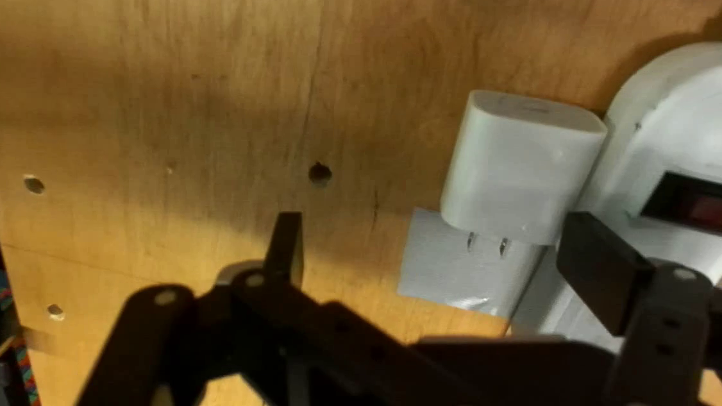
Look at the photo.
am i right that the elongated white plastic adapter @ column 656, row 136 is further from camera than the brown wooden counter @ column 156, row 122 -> Nope.
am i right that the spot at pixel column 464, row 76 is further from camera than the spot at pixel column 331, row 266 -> Nope.
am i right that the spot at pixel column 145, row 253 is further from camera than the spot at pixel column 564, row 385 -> Yep.
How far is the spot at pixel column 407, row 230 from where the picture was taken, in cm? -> 20.3 centimeters.
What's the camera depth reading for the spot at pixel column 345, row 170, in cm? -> 19.3 centimeters.
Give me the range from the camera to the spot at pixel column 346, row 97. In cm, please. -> 17.7 centimeters.
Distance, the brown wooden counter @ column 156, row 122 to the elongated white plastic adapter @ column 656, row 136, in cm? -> 17.9 centimeters.
